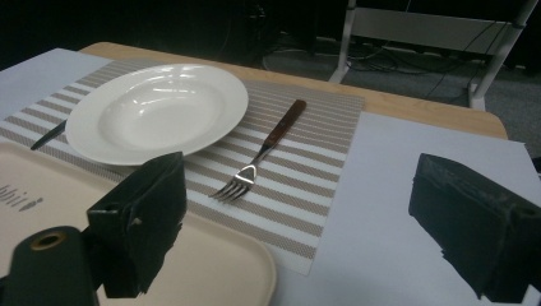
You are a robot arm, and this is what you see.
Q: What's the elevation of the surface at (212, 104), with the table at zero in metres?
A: 0.015 metres
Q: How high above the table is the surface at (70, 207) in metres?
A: 0.000 metres
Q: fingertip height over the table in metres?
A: 0.140 metres
